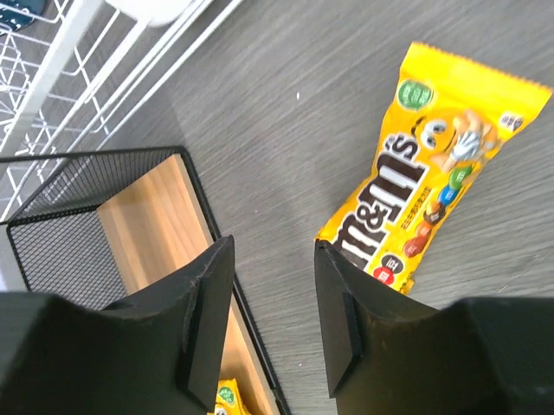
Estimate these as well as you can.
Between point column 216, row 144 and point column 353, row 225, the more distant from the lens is point column 216, row 144.
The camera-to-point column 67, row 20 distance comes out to 0.153 m.
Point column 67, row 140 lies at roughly 0.399 m from the camera.
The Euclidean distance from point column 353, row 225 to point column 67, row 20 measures 0.174 m.
